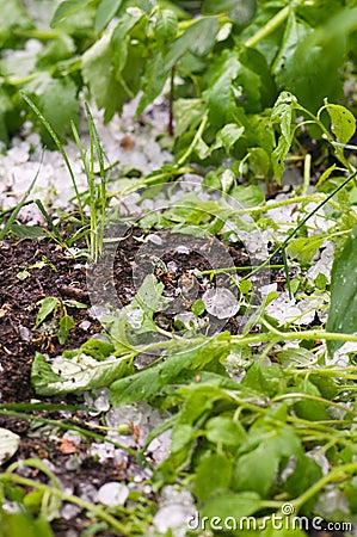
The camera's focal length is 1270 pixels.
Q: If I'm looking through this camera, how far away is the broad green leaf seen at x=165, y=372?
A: Maybe 58.8 centimetres.
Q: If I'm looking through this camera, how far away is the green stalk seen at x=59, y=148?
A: Maybe 67.0 centimetres.
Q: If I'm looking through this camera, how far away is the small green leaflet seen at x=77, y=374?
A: Maybe 60.9 centimetres.
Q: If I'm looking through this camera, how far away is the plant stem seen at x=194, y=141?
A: Maybe 80.1 centimetres.
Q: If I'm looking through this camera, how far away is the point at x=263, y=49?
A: Maybe 81.9 centimetres.
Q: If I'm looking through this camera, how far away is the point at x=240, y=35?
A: Maybe 83.1 centimetres.
